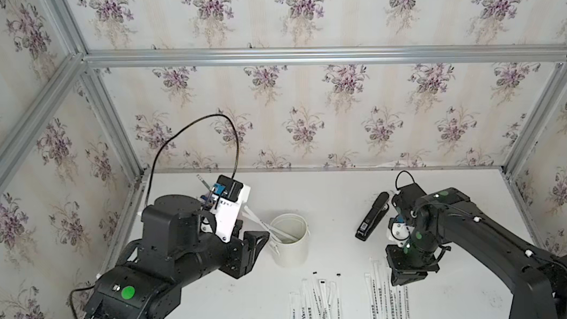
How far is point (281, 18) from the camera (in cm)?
92.6
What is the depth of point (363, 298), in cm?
95.7
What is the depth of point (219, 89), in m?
1.061
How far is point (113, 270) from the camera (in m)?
0.466
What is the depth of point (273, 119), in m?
1.140
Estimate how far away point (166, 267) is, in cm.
47.9
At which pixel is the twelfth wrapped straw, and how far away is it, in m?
(303, 281), 0.986 m
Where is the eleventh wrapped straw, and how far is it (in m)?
(338, 293), 0.957 m
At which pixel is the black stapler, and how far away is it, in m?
(377, 213), 1.087 m
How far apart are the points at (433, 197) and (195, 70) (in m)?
0.703
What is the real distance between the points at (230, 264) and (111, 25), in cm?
69.9
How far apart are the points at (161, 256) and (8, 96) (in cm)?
56.2
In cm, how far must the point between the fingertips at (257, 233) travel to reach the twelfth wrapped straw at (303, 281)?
34.4
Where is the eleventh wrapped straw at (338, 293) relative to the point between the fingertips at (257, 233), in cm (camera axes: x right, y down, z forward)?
16.0, 16.5, 27.6
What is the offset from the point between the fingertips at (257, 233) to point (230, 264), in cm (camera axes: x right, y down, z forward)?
-2.9, 4.2, -8.8
